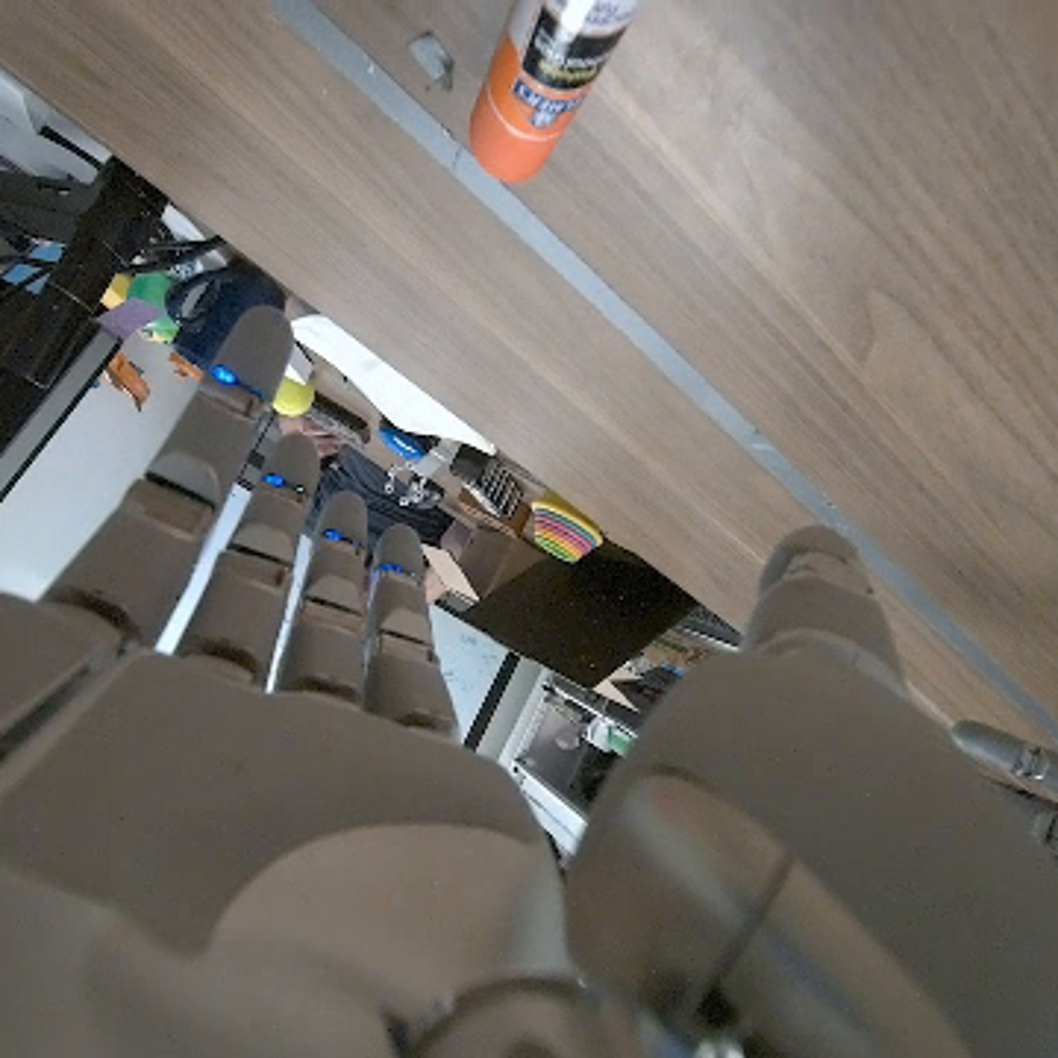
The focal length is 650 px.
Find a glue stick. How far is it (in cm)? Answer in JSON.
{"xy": [551, 66], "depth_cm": 15.6}
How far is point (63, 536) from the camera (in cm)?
198.7
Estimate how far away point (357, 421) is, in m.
1.00
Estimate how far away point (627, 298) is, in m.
0.27
